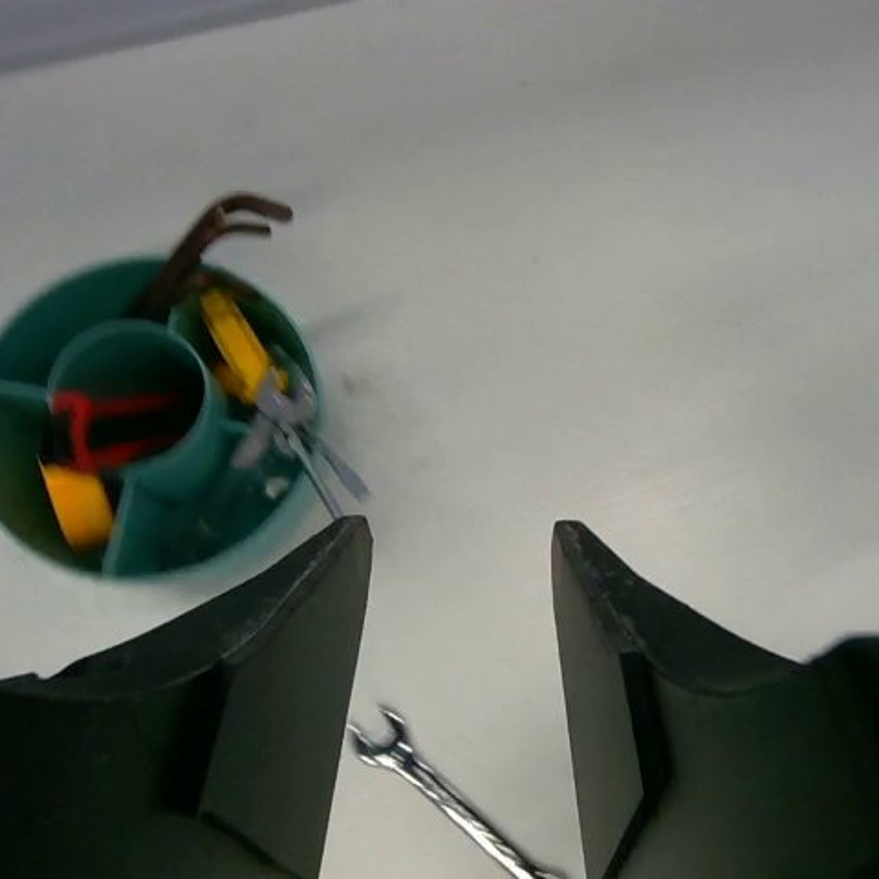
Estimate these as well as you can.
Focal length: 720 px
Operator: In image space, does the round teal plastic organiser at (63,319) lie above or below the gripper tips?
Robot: above
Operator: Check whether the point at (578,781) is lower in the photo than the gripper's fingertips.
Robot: yes
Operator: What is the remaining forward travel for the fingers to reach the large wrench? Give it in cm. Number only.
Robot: 3.4
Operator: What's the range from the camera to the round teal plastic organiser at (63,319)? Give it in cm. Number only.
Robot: 34.2
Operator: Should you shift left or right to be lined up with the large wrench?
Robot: left
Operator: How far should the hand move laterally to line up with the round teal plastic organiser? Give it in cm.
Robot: left 19.9
